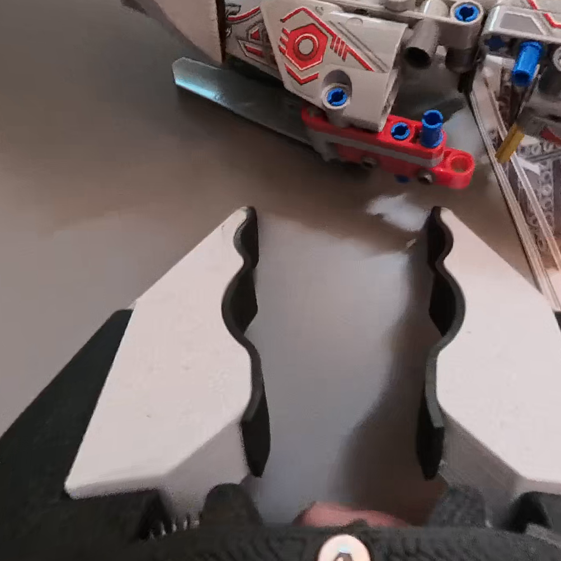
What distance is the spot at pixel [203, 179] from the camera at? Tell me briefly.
The spot at pixel [203, 179] lies at roughly 6.4 inches from the camera.
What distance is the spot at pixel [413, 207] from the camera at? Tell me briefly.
The spot at pixel [413, 207] lies at roughly 5.9 inches from the camera.
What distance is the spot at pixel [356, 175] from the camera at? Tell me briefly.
The spot at pixel [356, 175] lies at roughly 6.1 inches from the camera.
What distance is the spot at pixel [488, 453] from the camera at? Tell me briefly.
The spot at pixel [488, 453] lies at roughly 2.5 inches from the camera.
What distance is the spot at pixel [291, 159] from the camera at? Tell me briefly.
The spot at pixel [291, 159] lies at roughly 6.3 inches from the camera.
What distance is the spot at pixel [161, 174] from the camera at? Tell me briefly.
The spot at pixel [161, 174] lies at roughly 6.5 inches from the camera.
